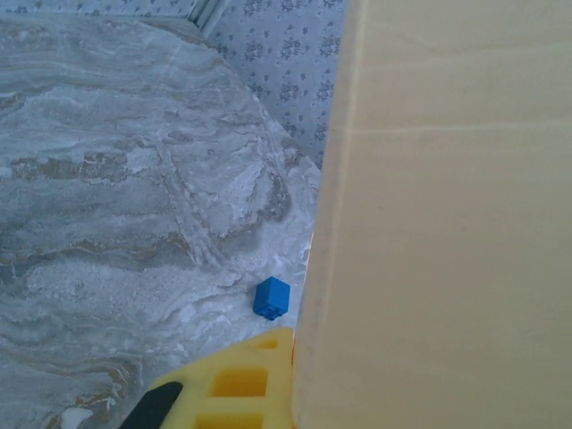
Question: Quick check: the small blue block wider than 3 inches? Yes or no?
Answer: No

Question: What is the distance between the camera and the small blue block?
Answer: It's about 17.2 inches away.

